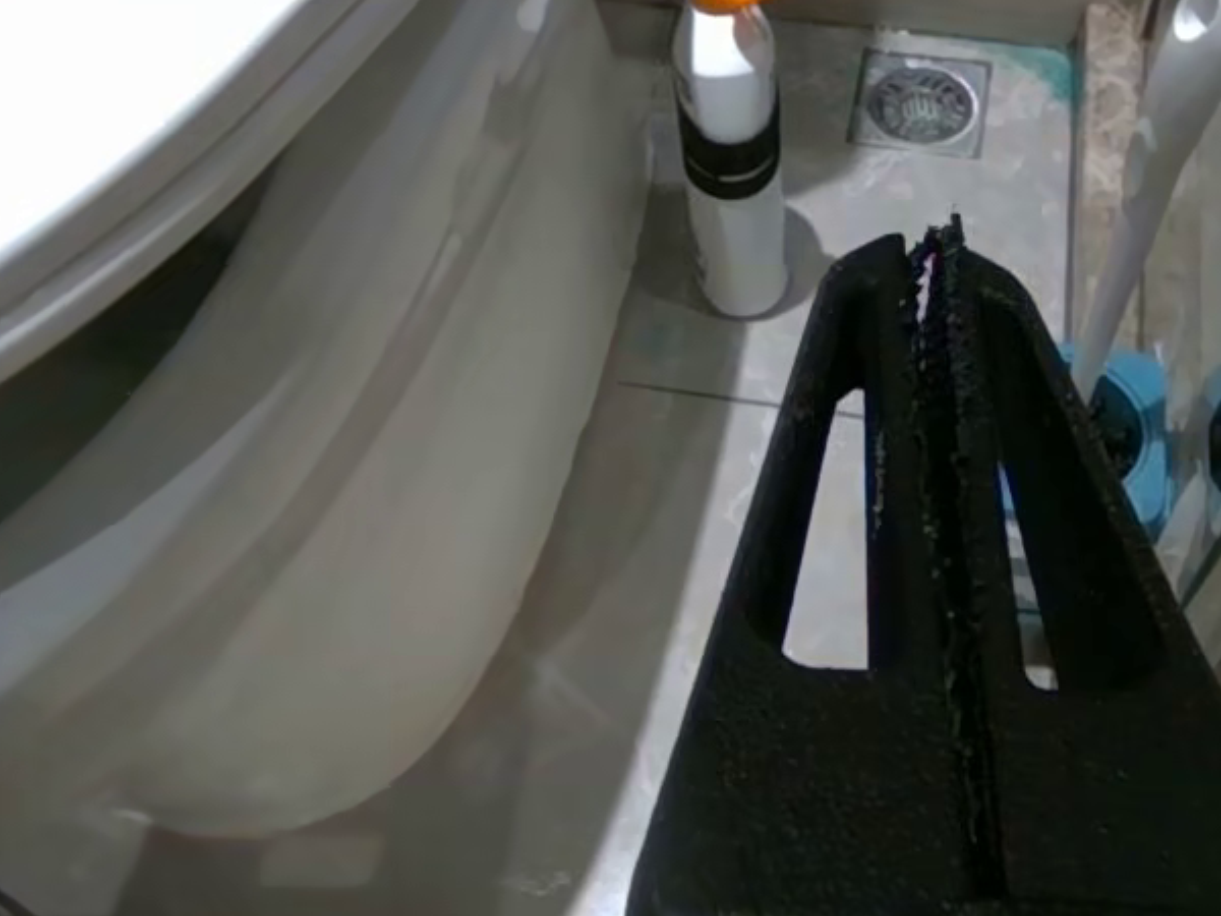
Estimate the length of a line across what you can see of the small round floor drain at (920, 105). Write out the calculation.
Real size ≈ 8.1 cm
Endpoints: (863, 98), (972, 112)
Size in pixels = √((972 - 863)² + (112 - 98)²) = 110 px
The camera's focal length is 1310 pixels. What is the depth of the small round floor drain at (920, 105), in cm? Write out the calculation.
Distance from the camera = focal length · real size / size in pixels = 1310 · 8.1 / 110 = 96.5 cm
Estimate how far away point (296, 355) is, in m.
0.388
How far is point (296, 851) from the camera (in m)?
0.705
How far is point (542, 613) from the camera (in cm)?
76.7
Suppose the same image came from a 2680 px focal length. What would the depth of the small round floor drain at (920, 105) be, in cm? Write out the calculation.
Distance from the camera = focal length · real size / size in pixels = 2680 · 8.1 / 110 = 197.3 cm
